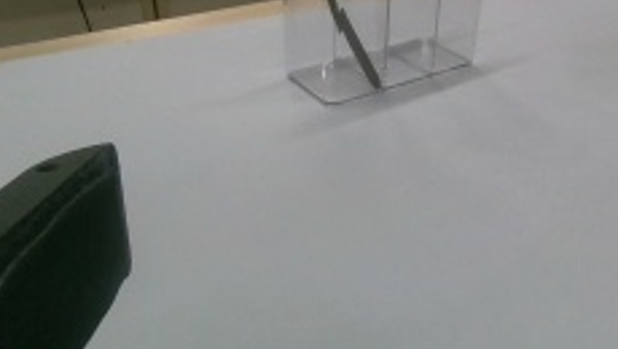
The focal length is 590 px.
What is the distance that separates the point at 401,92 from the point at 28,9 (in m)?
1.265

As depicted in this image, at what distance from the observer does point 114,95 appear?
382 mm

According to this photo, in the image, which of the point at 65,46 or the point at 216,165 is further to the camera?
the point at 65,46

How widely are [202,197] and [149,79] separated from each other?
0.471 feet

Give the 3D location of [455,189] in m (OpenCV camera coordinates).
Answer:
(0.073, 0.007, 0.289)

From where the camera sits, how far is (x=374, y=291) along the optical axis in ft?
0.773

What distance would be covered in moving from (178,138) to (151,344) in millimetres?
144

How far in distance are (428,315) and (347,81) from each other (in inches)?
6.86

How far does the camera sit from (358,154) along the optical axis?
1.041ft

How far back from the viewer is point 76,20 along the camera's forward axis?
1.432 meters

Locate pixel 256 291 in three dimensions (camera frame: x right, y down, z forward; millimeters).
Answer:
(-20, 46, 237)

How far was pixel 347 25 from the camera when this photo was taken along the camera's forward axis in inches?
13.22

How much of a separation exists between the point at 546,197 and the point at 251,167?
0.493ft

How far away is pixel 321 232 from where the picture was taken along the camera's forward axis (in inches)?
10.47

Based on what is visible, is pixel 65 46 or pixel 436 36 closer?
pixel 436 36

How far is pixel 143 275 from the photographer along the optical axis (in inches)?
9.72

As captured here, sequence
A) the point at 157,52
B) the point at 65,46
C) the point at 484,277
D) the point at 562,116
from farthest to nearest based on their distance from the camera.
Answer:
1. the point at 65,46
2. the point at 157,52
3. the point at 562,116
4. the point at 484,277

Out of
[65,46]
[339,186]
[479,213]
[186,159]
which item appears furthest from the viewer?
[65,46]

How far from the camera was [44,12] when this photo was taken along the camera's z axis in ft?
4.548

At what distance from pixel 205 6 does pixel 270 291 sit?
4.875 ft

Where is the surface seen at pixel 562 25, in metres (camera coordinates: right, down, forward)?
(0.215, -0.126, 0.473)

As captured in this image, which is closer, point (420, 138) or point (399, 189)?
point (399, 189)

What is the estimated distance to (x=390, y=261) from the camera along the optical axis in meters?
0.248
